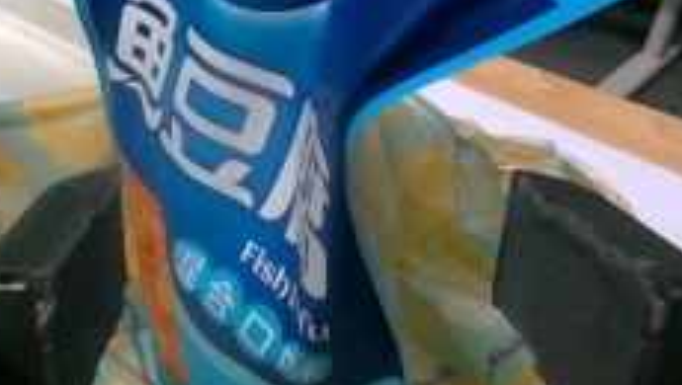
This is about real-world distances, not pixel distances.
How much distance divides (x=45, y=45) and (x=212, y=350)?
0.377 m

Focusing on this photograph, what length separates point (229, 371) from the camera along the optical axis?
0.592ft

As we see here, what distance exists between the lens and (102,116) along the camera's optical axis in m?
0.256

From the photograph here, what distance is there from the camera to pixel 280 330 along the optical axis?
0.157m

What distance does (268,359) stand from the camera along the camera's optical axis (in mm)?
161

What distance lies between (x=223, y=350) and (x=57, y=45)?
1.225ft

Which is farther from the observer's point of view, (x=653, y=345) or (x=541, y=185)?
(x=541, y=185)

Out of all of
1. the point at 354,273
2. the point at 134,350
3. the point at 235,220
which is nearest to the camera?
the point at 354,273

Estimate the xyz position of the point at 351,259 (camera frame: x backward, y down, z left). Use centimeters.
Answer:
(-13.2, 1.3, -0.2)

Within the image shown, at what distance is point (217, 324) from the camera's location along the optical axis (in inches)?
6.79

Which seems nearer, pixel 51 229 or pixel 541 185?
pixel 51 229

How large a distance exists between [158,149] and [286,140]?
0.154ft

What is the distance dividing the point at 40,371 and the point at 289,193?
0.298 feet

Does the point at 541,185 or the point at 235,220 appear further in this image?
the point at 235,220

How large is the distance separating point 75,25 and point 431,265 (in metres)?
0.343

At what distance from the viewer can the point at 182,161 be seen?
0.554 feet

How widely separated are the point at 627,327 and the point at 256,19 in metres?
0.103

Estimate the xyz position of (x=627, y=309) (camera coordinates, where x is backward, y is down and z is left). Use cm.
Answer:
(-7.8, 1.3, -3.2)

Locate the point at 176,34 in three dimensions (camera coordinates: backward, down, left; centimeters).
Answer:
(-17.0, -4.3, 4.5)

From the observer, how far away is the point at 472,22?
0.108m

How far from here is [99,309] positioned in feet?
0.280

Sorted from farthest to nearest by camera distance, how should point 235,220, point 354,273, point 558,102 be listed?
point 558,102 > point 235,220 > point 354,273

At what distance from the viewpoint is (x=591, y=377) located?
8.5 cm
